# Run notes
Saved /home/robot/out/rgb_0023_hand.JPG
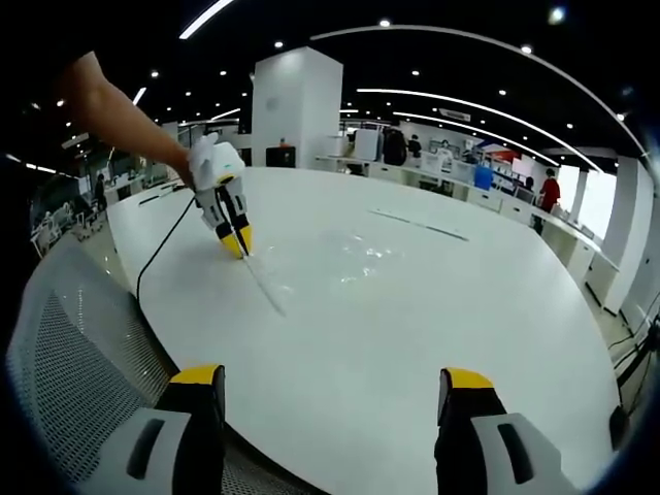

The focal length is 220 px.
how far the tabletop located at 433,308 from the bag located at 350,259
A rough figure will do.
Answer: 162 mm
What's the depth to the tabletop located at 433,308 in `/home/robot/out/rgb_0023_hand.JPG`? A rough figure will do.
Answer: 272 mm
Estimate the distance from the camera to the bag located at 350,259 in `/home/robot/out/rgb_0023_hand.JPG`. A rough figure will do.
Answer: 373 mm
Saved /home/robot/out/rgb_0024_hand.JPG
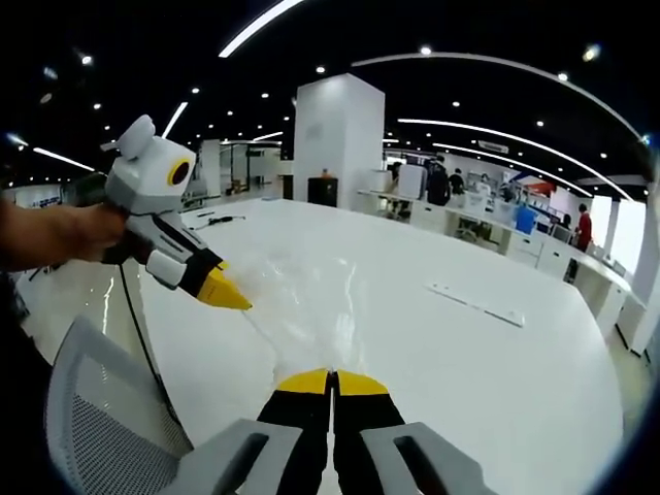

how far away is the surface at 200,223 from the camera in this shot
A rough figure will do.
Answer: 1002 mm
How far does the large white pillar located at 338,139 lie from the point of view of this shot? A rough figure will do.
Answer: 2380 mm
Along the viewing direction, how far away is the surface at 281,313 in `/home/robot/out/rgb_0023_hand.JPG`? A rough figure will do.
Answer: 254 mm
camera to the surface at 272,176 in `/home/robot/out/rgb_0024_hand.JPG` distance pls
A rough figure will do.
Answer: 5581 mm
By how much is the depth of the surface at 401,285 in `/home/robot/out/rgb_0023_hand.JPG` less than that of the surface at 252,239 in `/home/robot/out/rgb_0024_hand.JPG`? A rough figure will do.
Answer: 477 mm
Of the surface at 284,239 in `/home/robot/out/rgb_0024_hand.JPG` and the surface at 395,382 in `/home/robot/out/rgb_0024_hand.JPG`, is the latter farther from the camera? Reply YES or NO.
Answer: NO
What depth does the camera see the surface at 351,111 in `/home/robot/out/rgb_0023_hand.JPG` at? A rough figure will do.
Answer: 4883 mm
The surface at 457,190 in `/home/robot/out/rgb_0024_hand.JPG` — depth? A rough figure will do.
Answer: 3993 mm
